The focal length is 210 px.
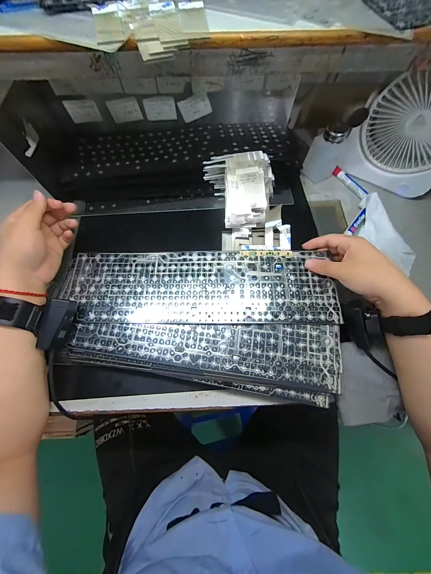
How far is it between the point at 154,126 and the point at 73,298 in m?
0.40

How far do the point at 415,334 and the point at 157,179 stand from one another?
48.8cm

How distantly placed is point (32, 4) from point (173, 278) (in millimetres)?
345

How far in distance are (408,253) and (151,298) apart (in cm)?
48.0

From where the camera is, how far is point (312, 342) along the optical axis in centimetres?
30.9

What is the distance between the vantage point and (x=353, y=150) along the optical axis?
0.45 m

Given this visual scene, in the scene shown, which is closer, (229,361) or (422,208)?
(229,361)

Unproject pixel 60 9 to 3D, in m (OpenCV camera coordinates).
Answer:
(-0.168, -0.302, 0.231)

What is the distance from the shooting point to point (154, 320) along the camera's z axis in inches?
12.77

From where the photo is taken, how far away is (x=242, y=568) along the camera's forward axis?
0.902 feet

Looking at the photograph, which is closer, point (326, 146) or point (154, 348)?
point (154, 348)

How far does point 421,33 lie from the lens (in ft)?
0.73

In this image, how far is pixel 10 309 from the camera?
0.27 m

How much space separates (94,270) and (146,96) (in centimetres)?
34.7

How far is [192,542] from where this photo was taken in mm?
314

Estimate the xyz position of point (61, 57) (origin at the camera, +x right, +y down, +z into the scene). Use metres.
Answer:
(-0.169, -0.253, 0.233)

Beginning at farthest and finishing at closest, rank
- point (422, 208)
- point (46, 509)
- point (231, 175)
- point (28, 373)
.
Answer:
point (46, 509), point (422, 208), point (231, 175), point (28, 373)

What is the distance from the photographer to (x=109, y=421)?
0.54 m

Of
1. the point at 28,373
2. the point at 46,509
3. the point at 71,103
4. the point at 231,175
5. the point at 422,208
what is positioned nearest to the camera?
the point at 28,373

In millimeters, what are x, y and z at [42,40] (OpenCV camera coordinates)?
(-177, -252, 217)

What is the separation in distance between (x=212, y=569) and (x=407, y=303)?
0.40 m

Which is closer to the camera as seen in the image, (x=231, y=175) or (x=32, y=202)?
(x=32, y=202)

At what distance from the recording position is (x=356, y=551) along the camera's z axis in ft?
3.07
